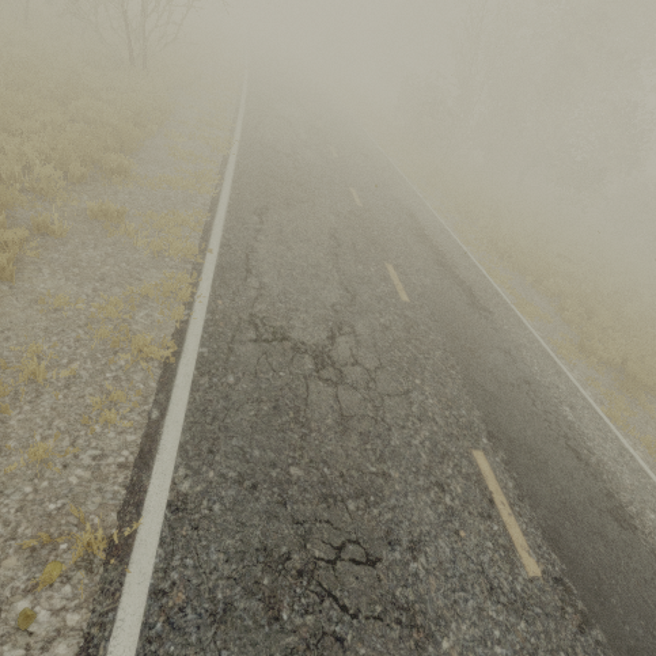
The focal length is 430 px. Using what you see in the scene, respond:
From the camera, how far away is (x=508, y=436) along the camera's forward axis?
6.06 m

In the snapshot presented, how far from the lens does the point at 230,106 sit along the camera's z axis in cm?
1748

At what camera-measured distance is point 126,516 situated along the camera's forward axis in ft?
12.4

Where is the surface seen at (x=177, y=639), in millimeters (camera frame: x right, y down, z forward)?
(-994, 2074, 3191)

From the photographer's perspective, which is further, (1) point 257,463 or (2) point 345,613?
(1) point 257,463

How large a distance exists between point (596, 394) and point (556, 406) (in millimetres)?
2211

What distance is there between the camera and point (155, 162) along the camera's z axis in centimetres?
1010

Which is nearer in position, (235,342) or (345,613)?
(345,613)

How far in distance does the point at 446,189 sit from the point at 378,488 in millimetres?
17543

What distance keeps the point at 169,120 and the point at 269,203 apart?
216 inches

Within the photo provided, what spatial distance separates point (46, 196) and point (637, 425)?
452 inches

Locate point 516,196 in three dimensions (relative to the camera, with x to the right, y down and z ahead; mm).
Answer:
(12159, -8496, 26429)

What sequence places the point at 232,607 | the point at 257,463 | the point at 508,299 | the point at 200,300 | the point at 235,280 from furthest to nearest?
1. the point at 508,299
2. the point at 235,280
3. the point at 200,300
4. the point at 257,463
5. the point at 232,607

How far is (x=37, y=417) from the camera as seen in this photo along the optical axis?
4306 millimetres

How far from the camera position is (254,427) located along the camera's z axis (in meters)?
4.78

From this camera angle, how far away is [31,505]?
372 centimetres

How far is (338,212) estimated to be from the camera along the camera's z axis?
11.1m

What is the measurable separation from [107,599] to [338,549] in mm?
1753

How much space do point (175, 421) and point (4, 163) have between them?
554 centimetres

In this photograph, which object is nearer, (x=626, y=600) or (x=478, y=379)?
(x=626, y=600)

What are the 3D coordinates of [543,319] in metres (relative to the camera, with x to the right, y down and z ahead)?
(5.75, -0.23, 11.09)

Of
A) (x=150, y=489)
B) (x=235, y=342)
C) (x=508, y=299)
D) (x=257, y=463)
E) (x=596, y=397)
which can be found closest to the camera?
(x=150, y=489)

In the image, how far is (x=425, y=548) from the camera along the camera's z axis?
13.9 feet
